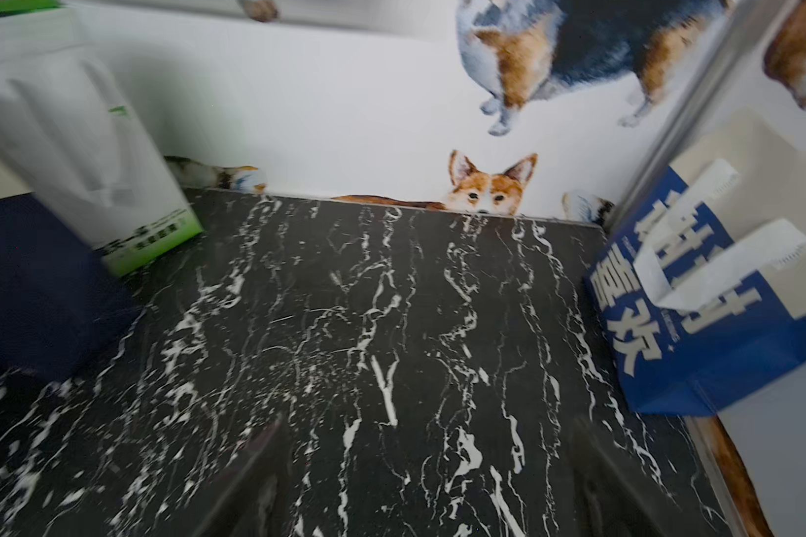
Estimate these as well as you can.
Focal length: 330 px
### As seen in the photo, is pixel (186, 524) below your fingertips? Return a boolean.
True.

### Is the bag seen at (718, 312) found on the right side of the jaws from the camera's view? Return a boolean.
True

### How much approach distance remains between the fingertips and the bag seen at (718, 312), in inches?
The bag seen at (718, 312) is 7.2 in ahead.

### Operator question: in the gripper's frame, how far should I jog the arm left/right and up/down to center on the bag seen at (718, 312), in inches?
The alignment correction needed for the bag seen at (718, 312) in the tool frame is 10.2 in right and 3.8 in down.

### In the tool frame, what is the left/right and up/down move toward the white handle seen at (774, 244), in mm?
It's 279 mm right and 33 mm down in the gripper's frame.

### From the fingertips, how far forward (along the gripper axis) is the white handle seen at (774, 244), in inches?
7.2 in forward.

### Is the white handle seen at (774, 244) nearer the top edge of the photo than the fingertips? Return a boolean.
True.

